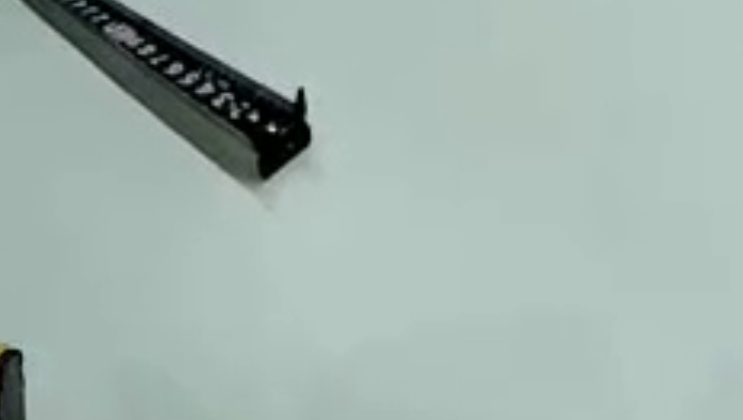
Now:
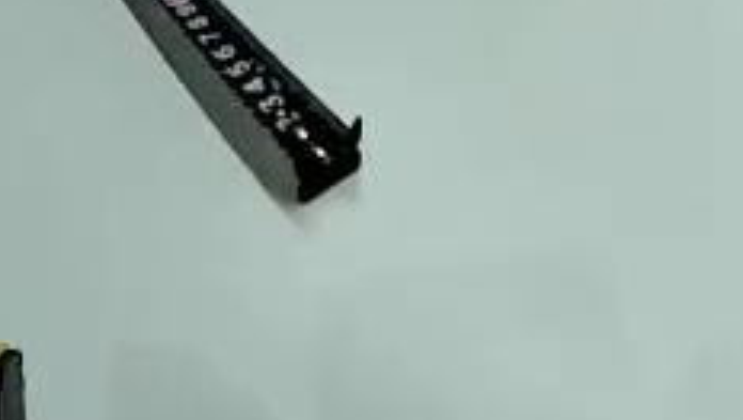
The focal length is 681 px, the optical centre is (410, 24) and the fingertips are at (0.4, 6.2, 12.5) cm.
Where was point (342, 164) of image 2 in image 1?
[295, 136]
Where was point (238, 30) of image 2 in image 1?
[184, 48]
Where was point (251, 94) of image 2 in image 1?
[204, 96]
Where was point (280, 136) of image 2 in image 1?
[235, 123]
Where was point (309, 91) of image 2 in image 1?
[254, 82]
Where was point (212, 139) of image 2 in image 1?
[171, 140]
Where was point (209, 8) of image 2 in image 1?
[155, 36]
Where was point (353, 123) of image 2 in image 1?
[297, 97]
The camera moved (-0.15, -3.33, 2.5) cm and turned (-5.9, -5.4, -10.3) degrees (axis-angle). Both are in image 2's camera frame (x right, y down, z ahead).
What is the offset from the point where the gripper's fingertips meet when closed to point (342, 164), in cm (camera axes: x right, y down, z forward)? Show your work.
Same point in image 1: (295, 136)
Lens distortion: small
With the camera's turn undone = (295, 136) rotated by (5.9, 5.4, 10.3) degrees = (349, 48)
Shift in y = 48 - 164 = -116 px
Pixels from centre = 48 - 24 = 24 px
Depth = (focal length * move down - pixels from centre * move ahead) / shift = (681 * (-3.33) - 24 * 2.5) / (-116) = (-2267.73 - 60) / (-116) = -2327.73 / (-116) = 20.1 cm
Right of the camera = (x - centre x) * depth / focal length = (342 - 410) * 20.1 / 681 = -2.0 cm
Down from the camera = (y - centre y) * depth / focal length = (164 - 24) * 20.1 / 681 = 4.1 cm
Offset = (right, down, depth) - fingertips = (-2.0, 4.1, 20.1) - (0.4, 6.2, 12.5) = (-2.4, -2.1, 7.6) cm
Is that point where the fingertips would close? no
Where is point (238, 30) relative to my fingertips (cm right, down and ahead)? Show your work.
Same point in image 1: (184, 48)
Lens distortion: small
With the camera's turn undone = (184, 48) rotated by (5.9, 5.4, 10.3) degrees = (258, -56)
Shift in y = -56 - 30 = -86 px
Pixels from centre = -56 - 24 = -80 px
Depth = (focal length * move down - pixels from centre * move ahead) / shift = (681 * (-3.33) - (-80) * 2.5) / (-86) = (-2267.73 - (-200)) / (-86) = -2067.73 / (-86) = 24.0 cm
Right of the camera = (x - centre x) * depth / focal length = (238 - 410) * 24.0 / 681 = -6.1 cm
Down from the camera = (y - centre y) * depth / focal length = (30 - 24) * 24.0 / 681 = 0.2 cm
Offset = (right, down, depth) - fingertips = (-6.1, 0.2, 24.0) - (0.4, 6.2, 12.5) = (-6.5, -6.0, 11.5) cm
Is that point where the fingertips would close? no
